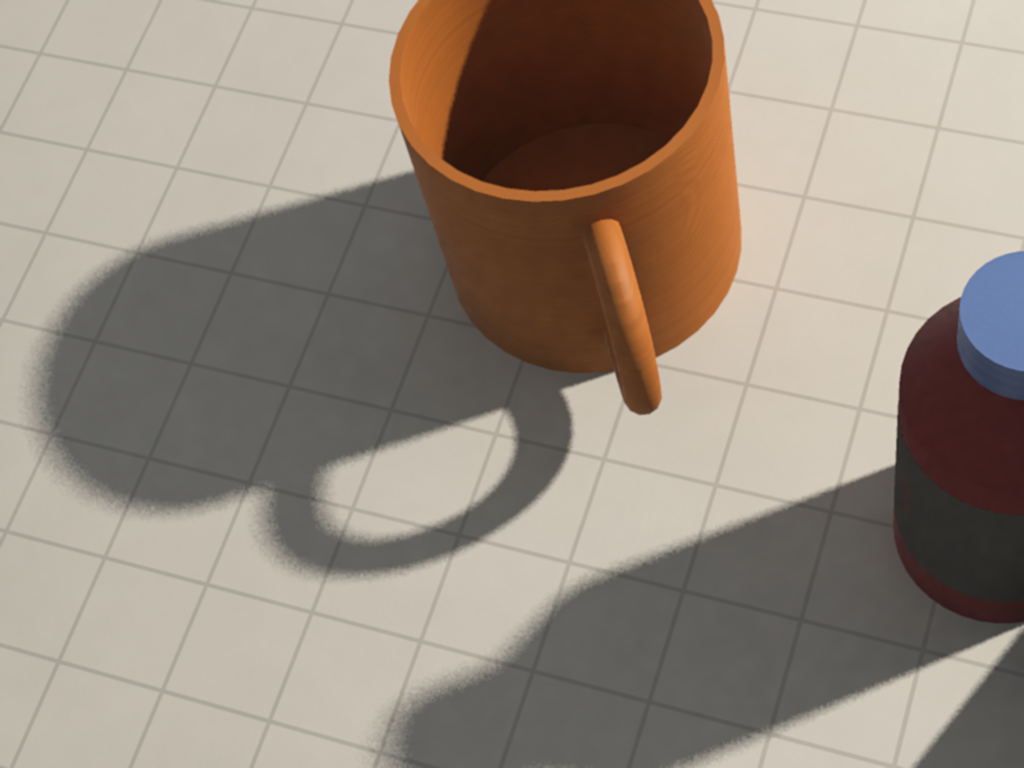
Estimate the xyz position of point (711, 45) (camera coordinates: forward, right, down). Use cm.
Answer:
(51.0, 5.1, -8.7)

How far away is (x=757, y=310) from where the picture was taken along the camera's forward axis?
0.564 meters

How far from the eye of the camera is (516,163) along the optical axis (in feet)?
1.956

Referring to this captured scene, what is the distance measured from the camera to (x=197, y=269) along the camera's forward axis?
1.969ft

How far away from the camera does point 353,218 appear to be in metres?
0.600

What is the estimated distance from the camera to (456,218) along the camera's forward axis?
51.3cm

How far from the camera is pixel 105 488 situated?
56.9 cm

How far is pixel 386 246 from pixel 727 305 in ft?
0.343

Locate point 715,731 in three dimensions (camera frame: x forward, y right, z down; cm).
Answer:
(50.8, 5.2, 8.9)

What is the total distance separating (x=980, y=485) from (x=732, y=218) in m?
0.132

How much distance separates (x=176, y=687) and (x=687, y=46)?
22.2 cm

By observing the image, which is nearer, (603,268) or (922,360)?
(922,360)

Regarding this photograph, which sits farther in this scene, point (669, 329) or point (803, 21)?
point (803, 21)

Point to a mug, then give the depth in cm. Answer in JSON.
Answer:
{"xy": [569, 130], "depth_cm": 59.9}

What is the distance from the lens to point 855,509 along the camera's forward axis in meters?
0.531

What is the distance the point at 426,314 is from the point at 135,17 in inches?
6.20

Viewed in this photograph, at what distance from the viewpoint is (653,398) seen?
19.85 inches

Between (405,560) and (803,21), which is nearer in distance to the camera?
(405,560)
